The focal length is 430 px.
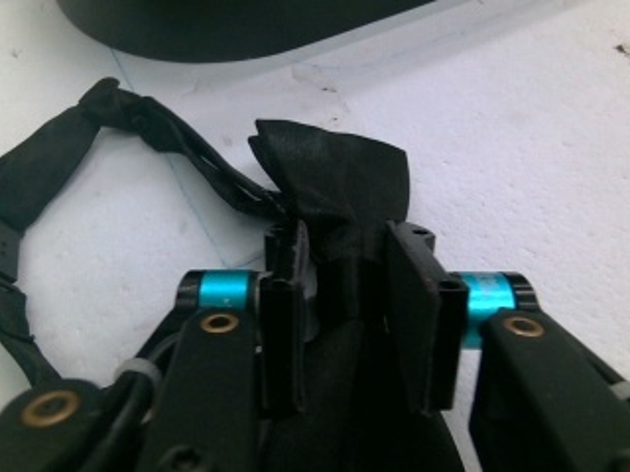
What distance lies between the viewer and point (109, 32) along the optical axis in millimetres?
154

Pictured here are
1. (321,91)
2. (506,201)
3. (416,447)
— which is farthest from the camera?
(321,91)

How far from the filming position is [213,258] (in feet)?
0.39

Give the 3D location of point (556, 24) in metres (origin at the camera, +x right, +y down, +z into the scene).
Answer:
(0.097, -0.086, 0.174)

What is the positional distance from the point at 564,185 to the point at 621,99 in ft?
0.16

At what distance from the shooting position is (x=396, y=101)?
15.0 centimetres

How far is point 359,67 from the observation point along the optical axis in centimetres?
15.9

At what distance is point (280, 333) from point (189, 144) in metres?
0.07

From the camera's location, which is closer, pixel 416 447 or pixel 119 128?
pixel 416 447

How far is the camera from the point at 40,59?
0.518 ft

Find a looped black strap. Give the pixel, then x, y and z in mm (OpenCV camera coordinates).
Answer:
(6, 187), at (-88, -14, 119)

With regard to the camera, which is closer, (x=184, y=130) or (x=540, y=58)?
(x=184, y=130)

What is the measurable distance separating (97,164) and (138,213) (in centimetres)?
2.5

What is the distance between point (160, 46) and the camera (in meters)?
0.15

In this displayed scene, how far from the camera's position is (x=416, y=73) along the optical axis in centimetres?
15.8

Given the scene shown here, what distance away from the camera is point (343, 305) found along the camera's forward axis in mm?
91

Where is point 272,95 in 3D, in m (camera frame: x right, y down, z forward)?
(-0.015, -0.050, 0.151)

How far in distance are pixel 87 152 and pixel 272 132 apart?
7.1cm
